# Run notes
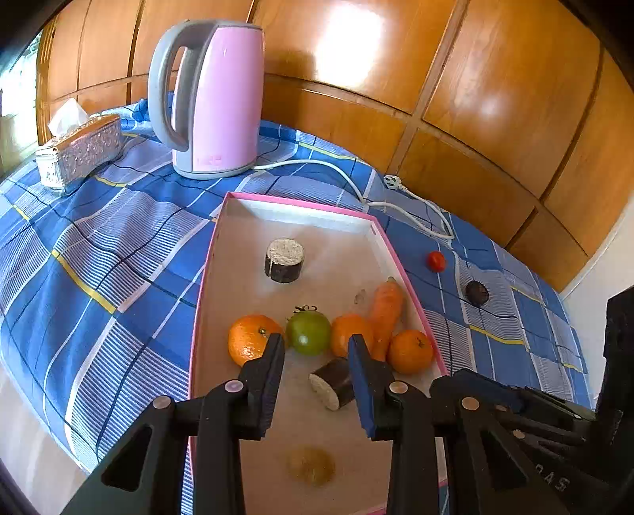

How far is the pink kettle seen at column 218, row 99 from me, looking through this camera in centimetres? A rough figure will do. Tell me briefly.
Estimated at 23 cm.
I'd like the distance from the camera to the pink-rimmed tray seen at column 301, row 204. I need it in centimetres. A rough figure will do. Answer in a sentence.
I'd say 27 cm.
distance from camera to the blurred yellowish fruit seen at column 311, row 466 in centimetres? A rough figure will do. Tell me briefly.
About 12 cm.
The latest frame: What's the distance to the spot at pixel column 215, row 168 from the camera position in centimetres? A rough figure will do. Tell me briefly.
About 30 cm.
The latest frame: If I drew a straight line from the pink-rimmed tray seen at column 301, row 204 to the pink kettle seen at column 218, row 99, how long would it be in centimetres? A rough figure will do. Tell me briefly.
roughly 18 cm
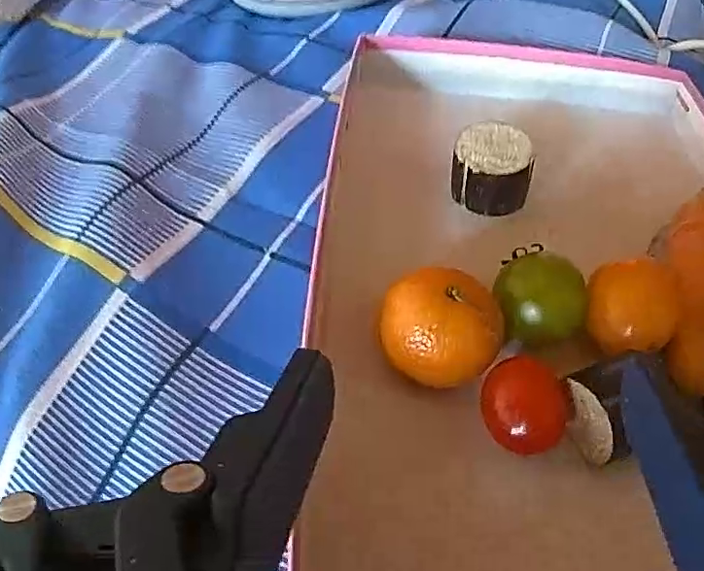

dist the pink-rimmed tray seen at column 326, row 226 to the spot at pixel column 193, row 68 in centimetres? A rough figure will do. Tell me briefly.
About 18 cm, straight-line.
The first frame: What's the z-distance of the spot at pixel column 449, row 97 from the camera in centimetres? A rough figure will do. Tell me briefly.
Approximately 32 cm.
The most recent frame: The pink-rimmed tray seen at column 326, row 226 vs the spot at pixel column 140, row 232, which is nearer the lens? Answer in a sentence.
Pretty sure it's the pink-rimmed tray seen at column 326, row 226.
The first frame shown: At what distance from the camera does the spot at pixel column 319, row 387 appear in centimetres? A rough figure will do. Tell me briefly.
Estimated at 15 cm.
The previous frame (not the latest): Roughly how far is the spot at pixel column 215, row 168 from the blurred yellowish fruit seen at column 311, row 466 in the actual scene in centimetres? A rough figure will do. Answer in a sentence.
I get 36 cm.
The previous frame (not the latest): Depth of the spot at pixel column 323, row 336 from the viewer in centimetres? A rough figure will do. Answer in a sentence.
It's about 17 cm away.
